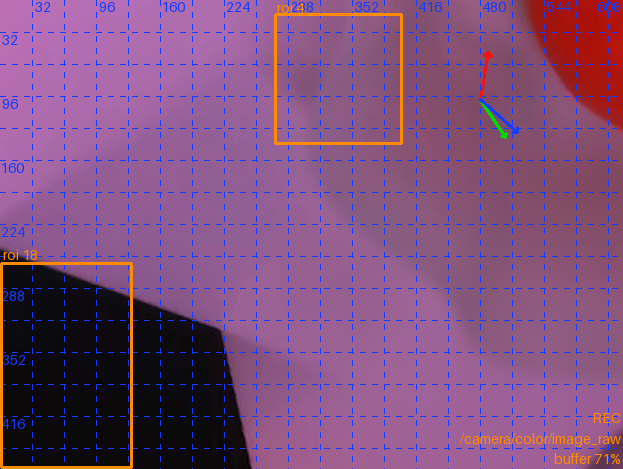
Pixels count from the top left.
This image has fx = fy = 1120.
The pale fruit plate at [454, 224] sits 270 millimeters from the camera.
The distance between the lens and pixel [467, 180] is 276 millimeters.
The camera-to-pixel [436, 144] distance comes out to 271 millimeters.
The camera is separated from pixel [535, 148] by 298 millimeters.
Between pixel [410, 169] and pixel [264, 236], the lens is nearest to pixel [410, 169].
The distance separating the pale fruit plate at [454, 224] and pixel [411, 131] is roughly 25 millimeters.
